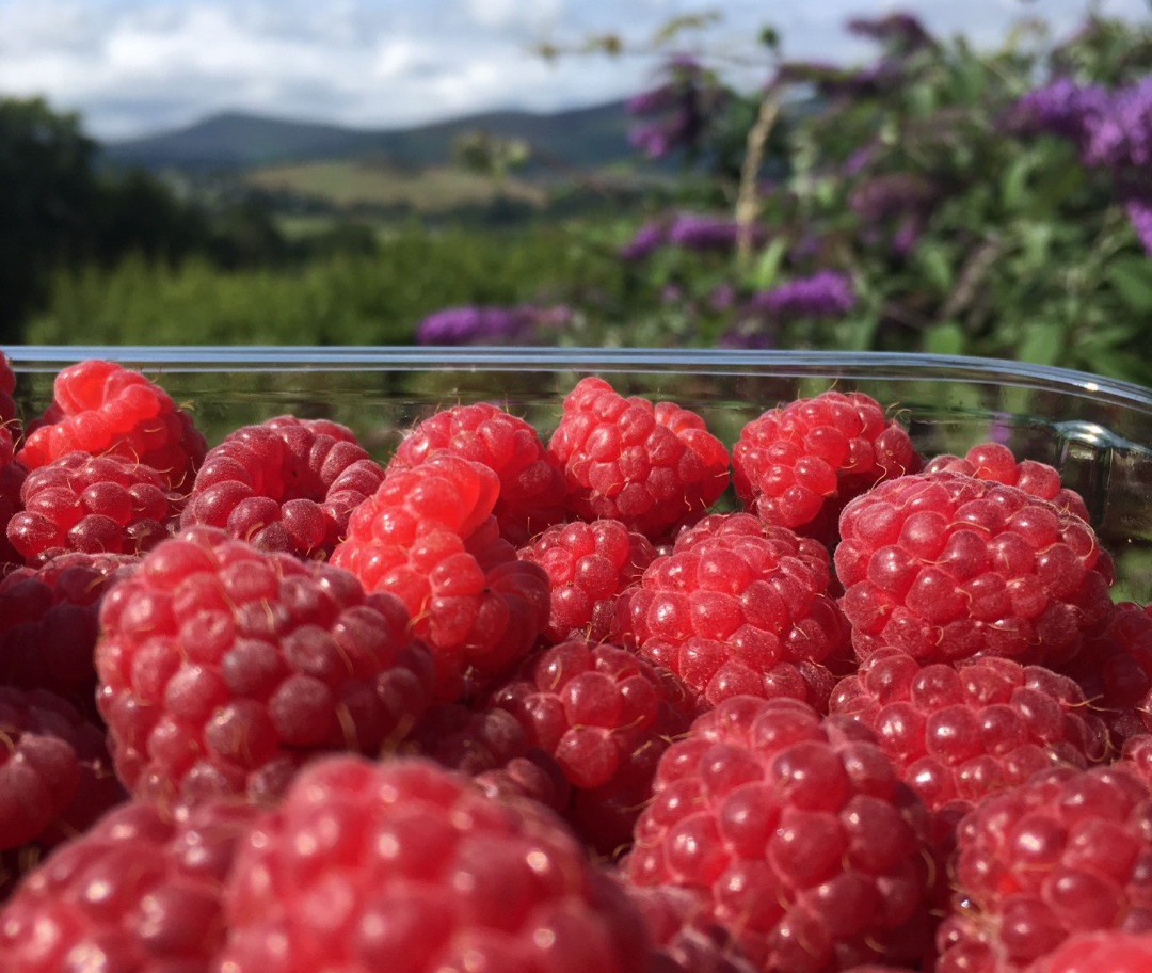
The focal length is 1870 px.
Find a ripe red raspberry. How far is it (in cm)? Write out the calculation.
Position in the image: (248, 668)
Edges: (98, 674), (430, 660)
Span in pixels = √((430 − 98)² + (674 − 660)²) = 332 px
Real span ≈ 2.2 cm
Distance = focal length × real span / span in pixels = 1870 × 2.2 / 332 = 12.4 cm
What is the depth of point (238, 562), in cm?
12.5
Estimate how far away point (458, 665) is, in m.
0.13
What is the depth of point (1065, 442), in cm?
15.9
